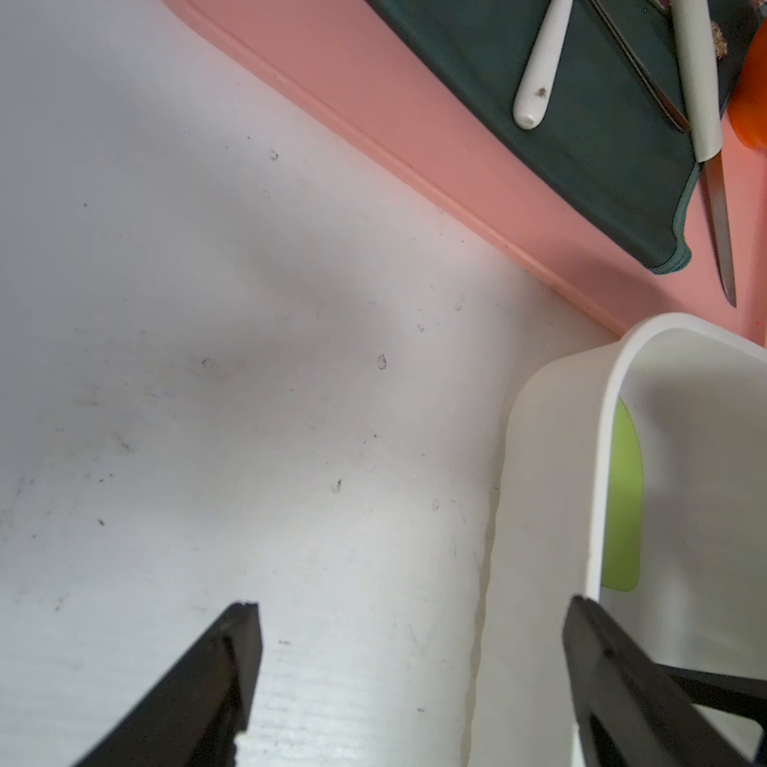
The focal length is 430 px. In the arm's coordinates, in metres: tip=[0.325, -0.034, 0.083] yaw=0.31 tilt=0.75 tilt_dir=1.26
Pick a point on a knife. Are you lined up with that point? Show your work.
Knife: pixel (696, 94)
Going straight down, the gripper lands at: (322, 545)
Error right in the picture ~ 0.226 m
Error up in the picture ~ 0.233 m
Picture right, in the arm's axes = (cos(yaw), sin(yaw)) = (cos(0.31), sin(0.31)) = (0.952, 0.305)
Picture up, in the arm's axes = (-sin(yaw), cos(yaw)) = (-0.305, 0.952)
Move = error right * picture right + error up * picture up = 0.226 * (0.952, 0.305) + 0.233 * (-0.305, 0.952) = (0.144, 0.291) m
New position = tip + move = (0.325, -0.034) + (0.144, 0.291) = (0.469, 0.257) m
Length of the move = sqrt(0.144**2 + 0.291**2) = 0.325 m
Lined up (within 0.02 m)? 0.325 >= 0.02, so no
